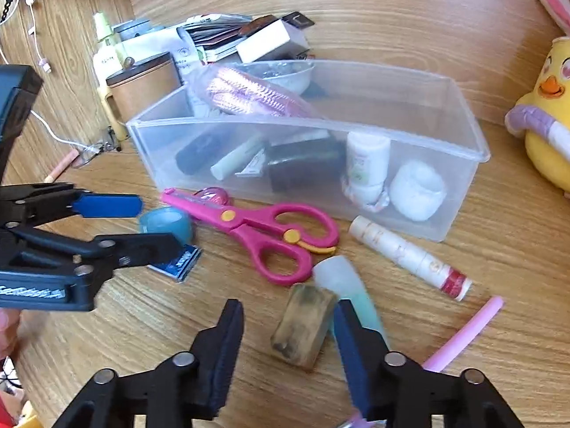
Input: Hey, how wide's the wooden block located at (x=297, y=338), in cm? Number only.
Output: 2.2
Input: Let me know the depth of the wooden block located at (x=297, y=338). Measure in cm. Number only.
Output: 12.1
